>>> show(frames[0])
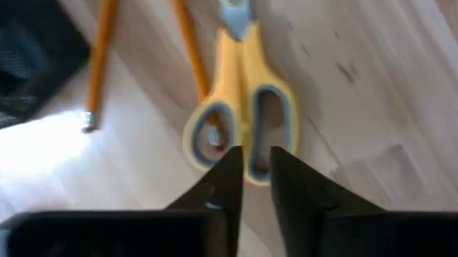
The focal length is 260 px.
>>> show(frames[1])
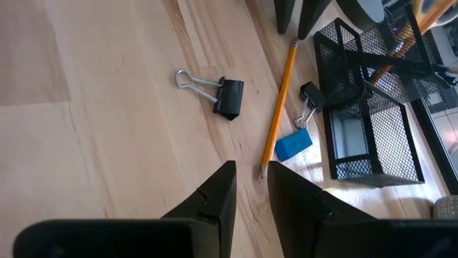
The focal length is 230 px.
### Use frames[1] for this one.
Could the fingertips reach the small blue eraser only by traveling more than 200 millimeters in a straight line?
no

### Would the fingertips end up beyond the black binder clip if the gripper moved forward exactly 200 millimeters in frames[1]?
yes

